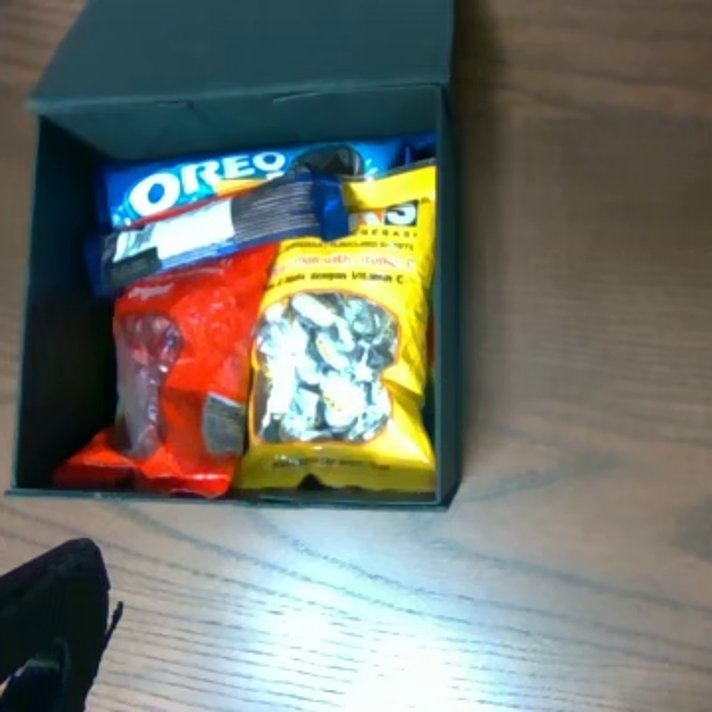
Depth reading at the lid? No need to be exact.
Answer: around 30 cm
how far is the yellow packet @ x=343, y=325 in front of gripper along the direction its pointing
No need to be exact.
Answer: around 20 cm
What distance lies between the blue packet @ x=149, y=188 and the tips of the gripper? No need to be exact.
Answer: around 30 cm
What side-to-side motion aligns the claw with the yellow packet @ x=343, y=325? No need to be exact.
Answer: 3 cm left
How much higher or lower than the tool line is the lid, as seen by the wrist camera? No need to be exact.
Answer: 8 cm up
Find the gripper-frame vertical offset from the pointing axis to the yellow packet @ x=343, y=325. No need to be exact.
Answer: 4 cm down
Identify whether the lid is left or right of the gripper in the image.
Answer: left
